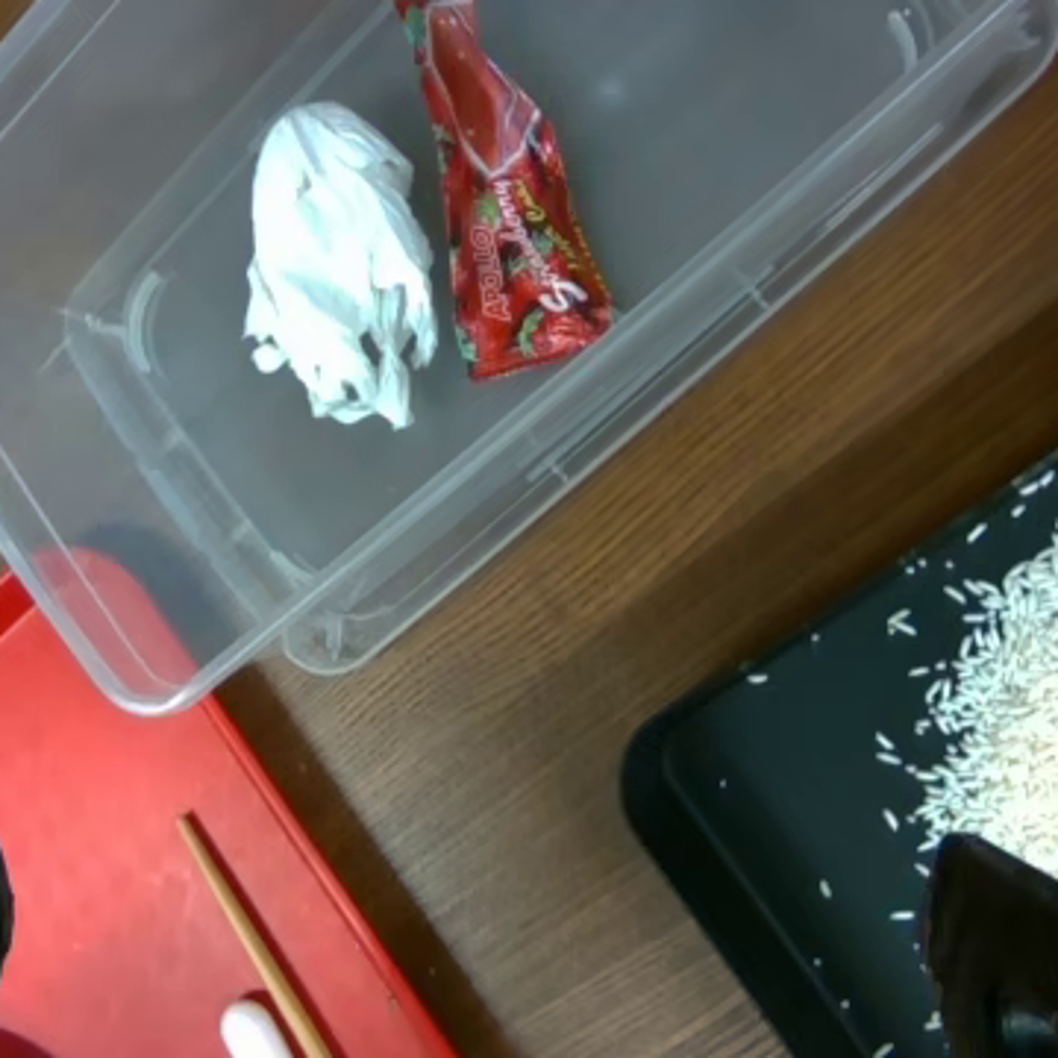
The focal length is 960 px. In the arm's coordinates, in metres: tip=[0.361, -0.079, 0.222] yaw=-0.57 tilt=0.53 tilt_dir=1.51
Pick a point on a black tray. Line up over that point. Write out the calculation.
Black tray: pixel (797, 794)
Going straight down, the gripper lands at: (660, 649)
Error right in the picture ~ 0.042 m
Error up in the picture ~ -0.044 m
Picture right, in the arm's axes = (cos(yaw), sin(yaw)) = (cos(-0.57), sin(-0.57)) = (0.842, -0.540)
Picture up, in the arm's axes = (-sin(yaw), cos(yaw)) = (0.540, 0.842)
Move = error right * picture right + error up * picture up = 0.042 * (0.842, -0.540) + (-0.044) * (0.540, 0.842) = (0.012, -0.060) m
New position = tip + move = (0.361, -0.079) + (0.012, -0.060) = (0.373, -0.139) m
Distance to move = sqrt(0.012**2 + (-0.060)**2) = 0.061 m
Lined up before moving (within 0.02 m)? 0.061 >= 0.02, so no
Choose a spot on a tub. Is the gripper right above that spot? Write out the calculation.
Tub: pixel (768, 148)
Going straight down, the gripper lands at: (660, 649)
Error right in the picture ~ 0.035 m
Error up in the picture ~ 0.162 m
Picture right, in the arm's axes = (cos(yaw), sin(yaw)) = (cos(-0.57), sin(-0.57)) = (0.842, -0.540)
Picture up, in the arm's axes = (-sin(yaw), cos(yaw)) = (0.540, 0.842)
Move = error right * picture right + error up * picture up = 0.035 * (0.842, -0.540) + 0.162 * (0.540, 0.842) = (0.117, 0.118) m
New position = tip + move = (0.361, -0.079) + (0.117, 0.118) = (0.478, 0.039) m
Distance to move = sqrt(0.117**2 + 0.118**2) = 0.166 m
Lined up (within 0.02 m)? 0.166 >= 0.02, so no
